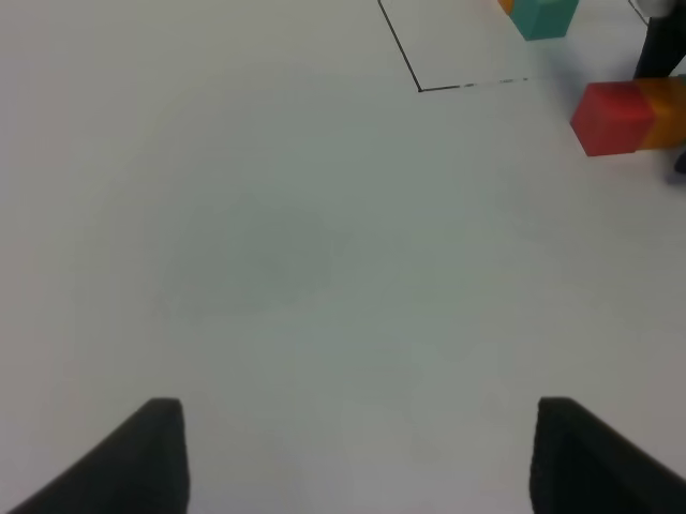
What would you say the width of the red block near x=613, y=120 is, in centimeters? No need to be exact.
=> Around 6 cm, I'd say.
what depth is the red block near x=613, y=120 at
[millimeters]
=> Around 469 mm.
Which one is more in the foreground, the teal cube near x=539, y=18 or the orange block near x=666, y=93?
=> the orange block
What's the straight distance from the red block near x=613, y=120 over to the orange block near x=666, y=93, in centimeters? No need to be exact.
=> About 5 cm apart.
